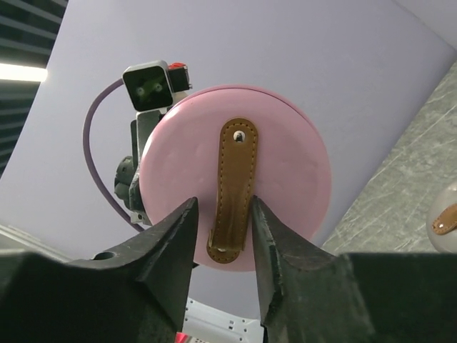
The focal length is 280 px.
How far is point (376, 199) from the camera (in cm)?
67.7
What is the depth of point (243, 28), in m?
0.68
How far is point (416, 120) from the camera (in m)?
0.69
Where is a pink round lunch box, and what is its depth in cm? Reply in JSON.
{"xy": [178, 166], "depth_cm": 14.4}
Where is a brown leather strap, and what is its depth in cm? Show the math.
Pixel: (238, 141)
Opposite edges: (218, 189), (252, 193)
Size in the image = √((252 - 218)² + (193 - 189)²) = 34 px
True size ≈ 1.7 cm
Depth = focal length × true size / size in the image = 280 × 1.7 / 34 = 14.0 cm
